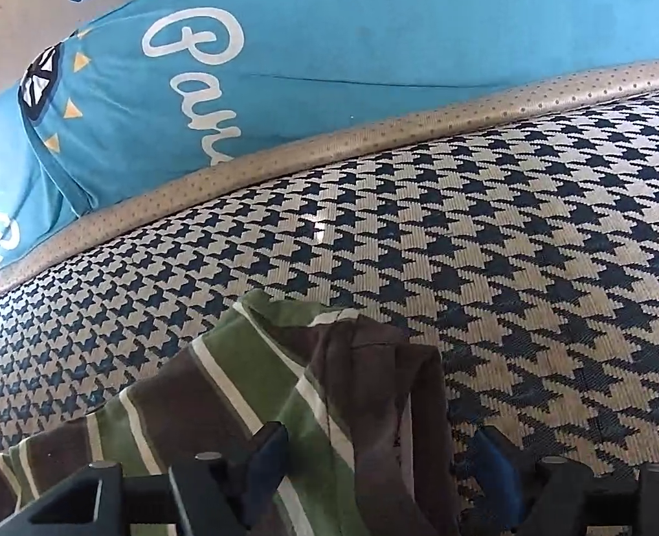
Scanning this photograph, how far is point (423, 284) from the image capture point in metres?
0.22

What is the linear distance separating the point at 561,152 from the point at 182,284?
0.798 ft

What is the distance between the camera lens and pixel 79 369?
0.27m

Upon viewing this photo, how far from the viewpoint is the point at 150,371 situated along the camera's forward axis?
0.802 ft

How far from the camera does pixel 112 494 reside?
7.3 cm

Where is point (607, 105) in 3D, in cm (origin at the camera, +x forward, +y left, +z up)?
(29.3, -19.5, 12.3)

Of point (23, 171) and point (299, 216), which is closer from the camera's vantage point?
point (299, 216)

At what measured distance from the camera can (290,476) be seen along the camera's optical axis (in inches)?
5.26

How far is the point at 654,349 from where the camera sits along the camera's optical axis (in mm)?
152

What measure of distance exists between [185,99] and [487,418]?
0.33 metres

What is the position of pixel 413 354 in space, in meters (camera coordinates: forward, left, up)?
(0.168, -0.030, -0.031)

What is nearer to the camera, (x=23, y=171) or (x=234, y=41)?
(x=234, y=41)

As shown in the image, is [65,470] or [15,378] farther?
[15,378]

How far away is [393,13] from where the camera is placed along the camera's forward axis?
32.2cm

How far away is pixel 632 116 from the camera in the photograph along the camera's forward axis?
268 mm

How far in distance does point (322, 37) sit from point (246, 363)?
256mm

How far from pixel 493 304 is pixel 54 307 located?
0.33 metres

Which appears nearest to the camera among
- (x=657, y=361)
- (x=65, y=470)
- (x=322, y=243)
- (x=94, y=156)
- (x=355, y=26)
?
(x=657, y=361)

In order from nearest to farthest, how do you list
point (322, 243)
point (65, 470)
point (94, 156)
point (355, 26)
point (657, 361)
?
point (657, 361) → point (65, 470) → point (322, 243) → point (355, 26) → point (94, 156)

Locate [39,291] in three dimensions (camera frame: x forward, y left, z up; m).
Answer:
(0.377, 0.260, -0.014)

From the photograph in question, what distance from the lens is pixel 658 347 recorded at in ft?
0.50

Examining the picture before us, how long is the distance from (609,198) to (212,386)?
0.695ft

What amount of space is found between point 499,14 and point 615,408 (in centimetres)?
29.5
